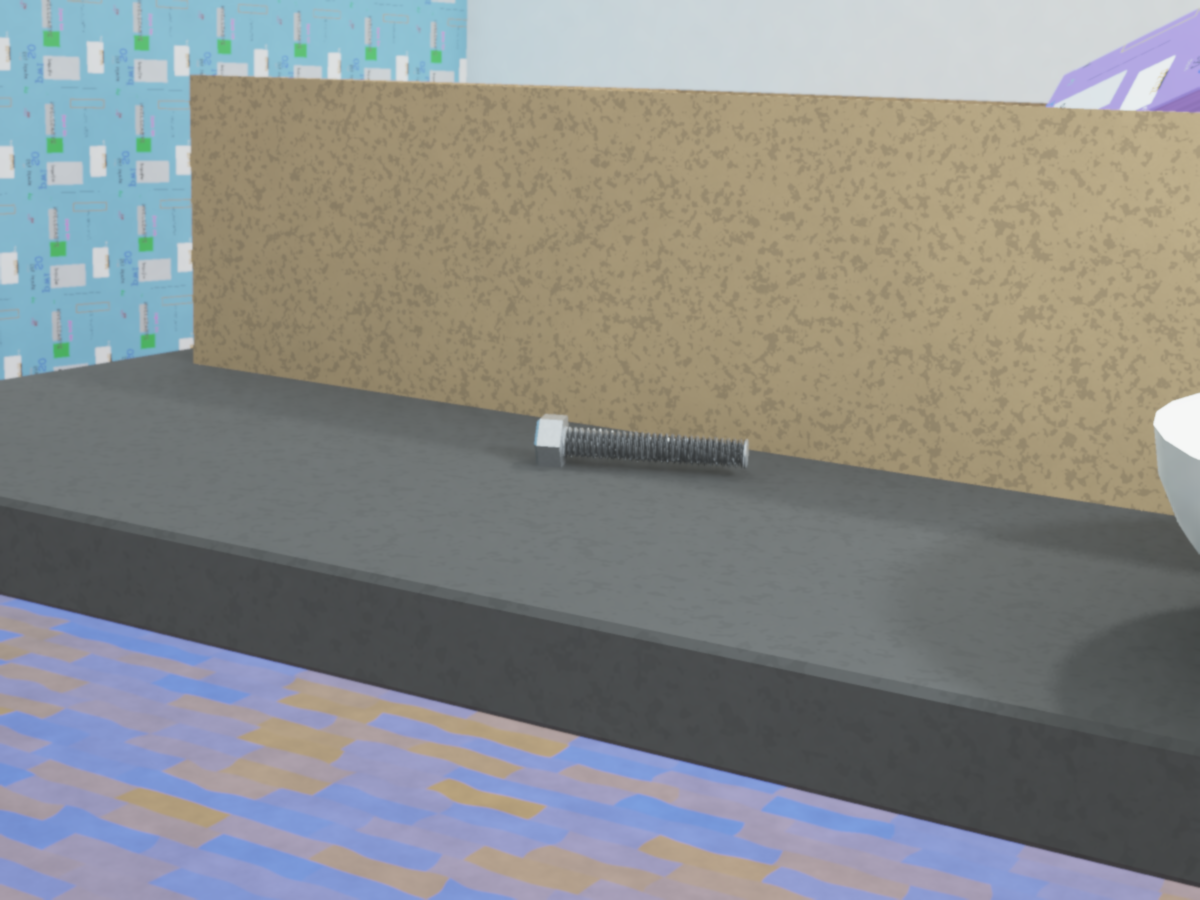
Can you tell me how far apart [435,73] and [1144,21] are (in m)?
1.877

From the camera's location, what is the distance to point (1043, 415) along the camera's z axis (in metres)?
0.538

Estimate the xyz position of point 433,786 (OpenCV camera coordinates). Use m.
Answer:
(-0.212, 0.429, 2.190)

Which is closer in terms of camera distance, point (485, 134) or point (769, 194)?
point (769, 194)

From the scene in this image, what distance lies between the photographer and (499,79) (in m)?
4.460

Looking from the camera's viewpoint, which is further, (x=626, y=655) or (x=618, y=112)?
(x=618, y=112)

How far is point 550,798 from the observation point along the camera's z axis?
216.6 centimetres

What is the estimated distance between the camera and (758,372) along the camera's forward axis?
58.9 cm

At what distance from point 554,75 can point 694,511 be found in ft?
12.952

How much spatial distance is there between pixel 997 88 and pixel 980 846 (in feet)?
6.351

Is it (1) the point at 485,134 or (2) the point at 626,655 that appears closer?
(2) the point at 626,655

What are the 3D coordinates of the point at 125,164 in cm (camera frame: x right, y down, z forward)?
(-105.4, -63.4, 381.4)

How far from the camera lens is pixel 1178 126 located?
50.3 cm

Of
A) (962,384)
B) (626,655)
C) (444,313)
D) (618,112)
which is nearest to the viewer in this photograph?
(626,655)

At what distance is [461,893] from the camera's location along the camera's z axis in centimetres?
190.6

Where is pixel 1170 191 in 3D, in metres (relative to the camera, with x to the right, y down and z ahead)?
(0.169, -0.076, 0.507)

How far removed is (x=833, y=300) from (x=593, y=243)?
9.5 cm

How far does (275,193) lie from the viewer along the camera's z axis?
690 mm

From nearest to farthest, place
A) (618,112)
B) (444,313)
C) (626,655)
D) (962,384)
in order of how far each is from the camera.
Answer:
1. (626,655)
2. (962,384)
3. (618,112)
4. (444,313)

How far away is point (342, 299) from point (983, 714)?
0.389 m

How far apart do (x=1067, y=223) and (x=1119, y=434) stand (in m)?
0.067

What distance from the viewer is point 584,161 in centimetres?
61.1

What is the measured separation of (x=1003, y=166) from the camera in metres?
0.532
